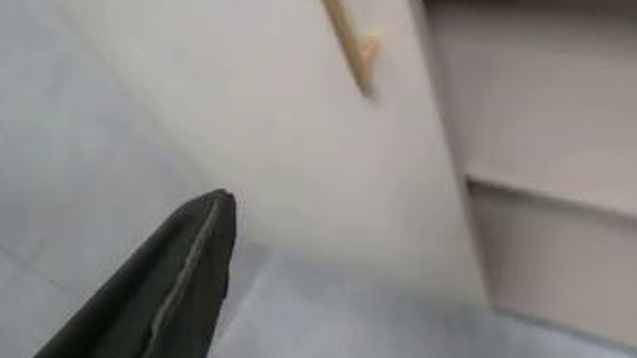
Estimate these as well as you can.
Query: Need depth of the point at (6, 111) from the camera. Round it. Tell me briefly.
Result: Estimated at 70 cm.
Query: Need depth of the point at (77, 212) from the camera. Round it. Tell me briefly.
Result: Estimated at 78 cm.
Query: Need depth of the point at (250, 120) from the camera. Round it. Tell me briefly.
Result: Estimated at 68 cm.
